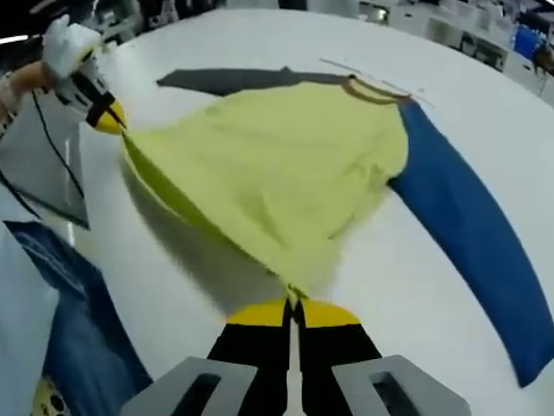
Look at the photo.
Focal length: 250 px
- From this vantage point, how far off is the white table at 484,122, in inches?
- 12.8 in
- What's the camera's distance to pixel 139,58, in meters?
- 0.774 m
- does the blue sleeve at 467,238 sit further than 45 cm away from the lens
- no
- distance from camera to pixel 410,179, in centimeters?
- 25.6 cm
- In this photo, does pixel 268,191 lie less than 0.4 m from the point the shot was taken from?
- yes
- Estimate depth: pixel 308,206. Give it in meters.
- 0.233 m
